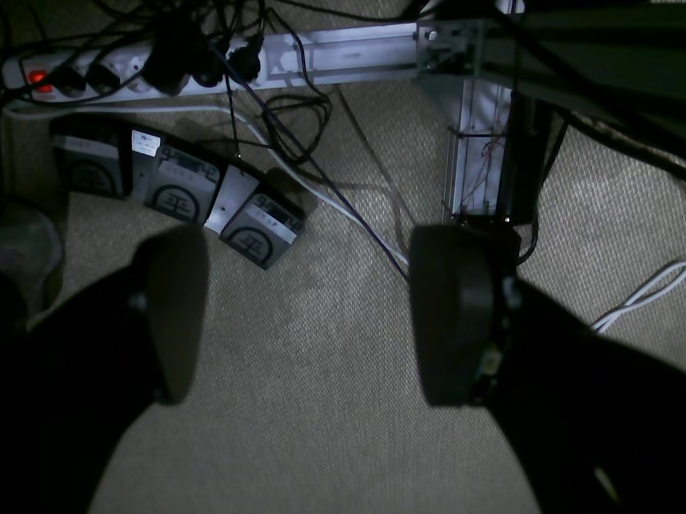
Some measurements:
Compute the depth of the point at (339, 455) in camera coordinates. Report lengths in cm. Around 83.6 cm
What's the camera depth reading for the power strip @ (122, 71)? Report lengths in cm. Around 45.0 cm
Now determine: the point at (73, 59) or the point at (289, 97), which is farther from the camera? The point at (289, 97)
